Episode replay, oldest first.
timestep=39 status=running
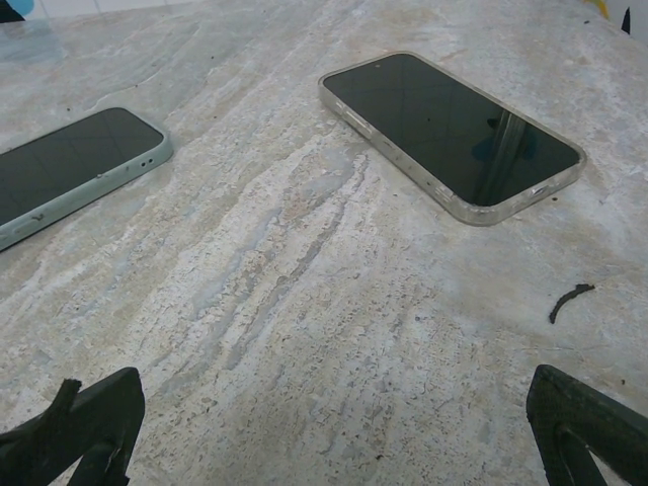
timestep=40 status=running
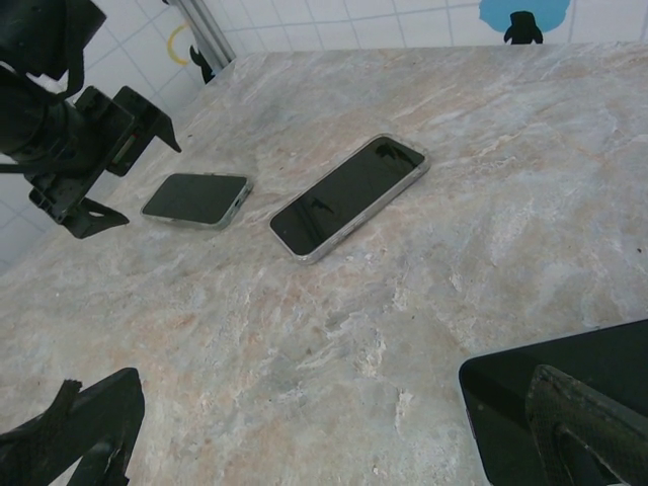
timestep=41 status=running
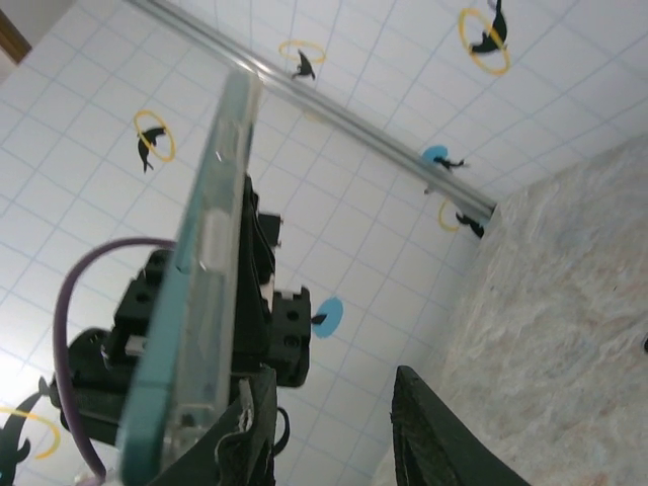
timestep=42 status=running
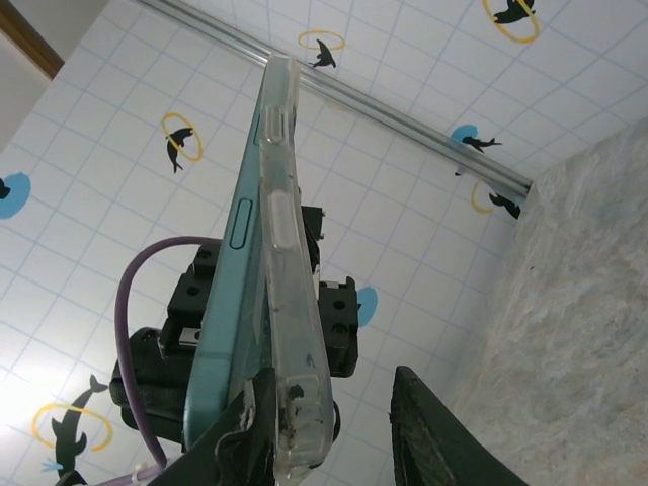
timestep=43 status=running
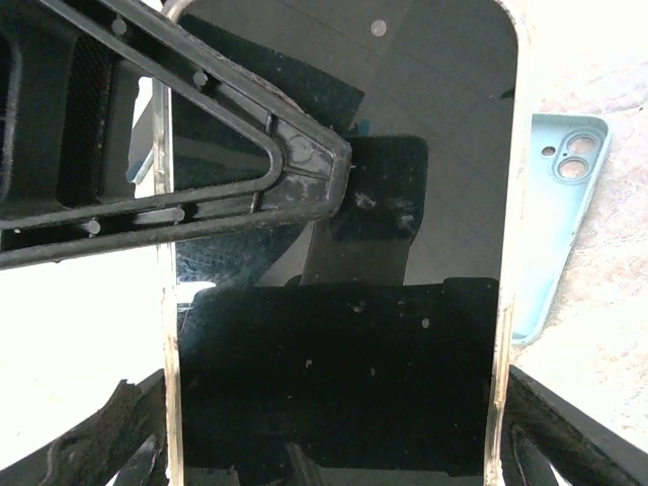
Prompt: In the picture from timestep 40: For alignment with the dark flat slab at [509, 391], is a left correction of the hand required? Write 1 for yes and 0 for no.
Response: 0

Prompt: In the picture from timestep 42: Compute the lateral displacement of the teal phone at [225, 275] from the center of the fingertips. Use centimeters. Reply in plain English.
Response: 3 cm to the left, more or less.

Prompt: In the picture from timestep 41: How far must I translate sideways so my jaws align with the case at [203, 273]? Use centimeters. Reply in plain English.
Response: 3 cm to the left or so.

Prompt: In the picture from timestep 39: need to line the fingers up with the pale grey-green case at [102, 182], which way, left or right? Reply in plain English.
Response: left

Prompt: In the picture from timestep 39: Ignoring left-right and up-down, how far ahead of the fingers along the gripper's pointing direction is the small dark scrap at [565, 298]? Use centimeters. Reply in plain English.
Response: 5 cm.

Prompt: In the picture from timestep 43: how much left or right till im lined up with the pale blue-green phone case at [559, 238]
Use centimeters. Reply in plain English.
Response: 13 cm to the right to line up with the pale blue-green phone case at [559, 238].

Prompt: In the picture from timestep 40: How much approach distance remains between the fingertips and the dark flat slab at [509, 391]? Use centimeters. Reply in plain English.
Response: 9 cm ahead.

